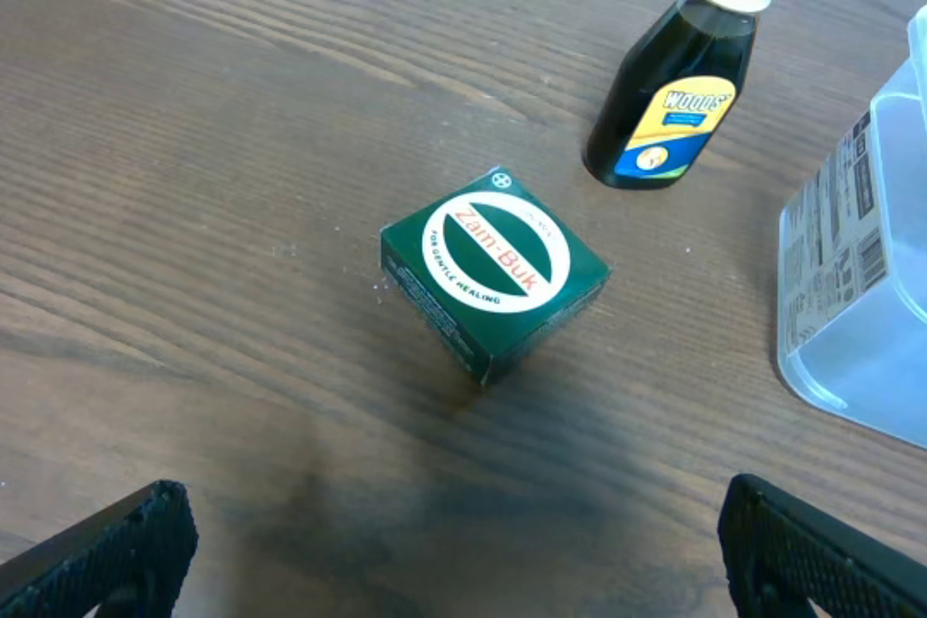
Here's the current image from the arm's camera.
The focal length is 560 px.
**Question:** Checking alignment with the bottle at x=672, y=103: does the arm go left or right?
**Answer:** right

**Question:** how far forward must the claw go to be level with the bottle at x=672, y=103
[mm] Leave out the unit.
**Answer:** 172

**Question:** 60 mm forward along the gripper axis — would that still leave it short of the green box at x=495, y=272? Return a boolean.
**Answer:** True

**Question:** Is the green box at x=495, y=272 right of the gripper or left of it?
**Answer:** right

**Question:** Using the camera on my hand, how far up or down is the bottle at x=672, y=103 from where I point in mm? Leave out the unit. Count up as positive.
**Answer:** 48

